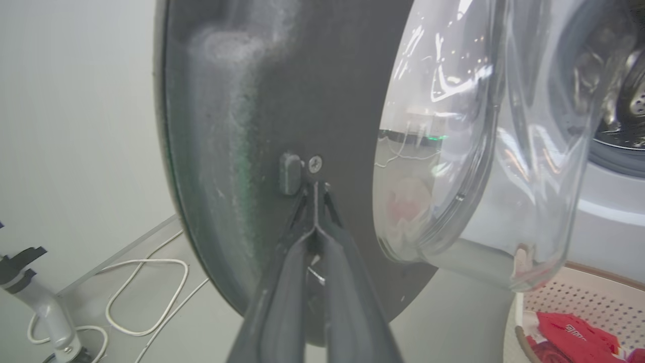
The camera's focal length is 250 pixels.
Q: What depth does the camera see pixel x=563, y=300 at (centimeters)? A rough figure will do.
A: 45 cm.
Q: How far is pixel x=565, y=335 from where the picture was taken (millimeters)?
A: 416 mm.
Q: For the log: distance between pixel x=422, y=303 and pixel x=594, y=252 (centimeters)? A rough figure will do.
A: 35 cm.
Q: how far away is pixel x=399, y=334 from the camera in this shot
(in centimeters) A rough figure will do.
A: 53 cm.
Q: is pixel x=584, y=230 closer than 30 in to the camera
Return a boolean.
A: True
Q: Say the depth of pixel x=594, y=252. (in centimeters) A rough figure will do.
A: 44 cm.
